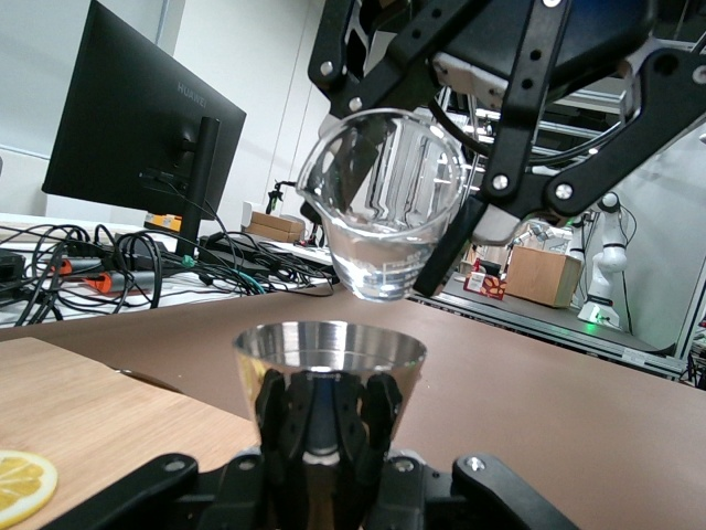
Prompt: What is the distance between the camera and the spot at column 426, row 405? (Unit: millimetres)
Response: Maybe 495 millimetres.

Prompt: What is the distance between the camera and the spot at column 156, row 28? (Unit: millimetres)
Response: Maybe 2656 millimetres.

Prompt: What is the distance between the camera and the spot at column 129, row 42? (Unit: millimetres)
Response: Maybe 745 millimetres.

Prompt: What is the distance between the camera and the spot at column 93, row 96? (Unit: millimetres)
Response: Maybe 706 millimetres.

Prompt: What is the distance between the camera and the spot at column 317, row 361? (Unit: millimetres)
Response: Maybe 153 millimetres.

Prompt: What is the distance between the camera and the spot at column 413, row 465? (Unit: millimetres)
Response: Maybe 109 millimetres.

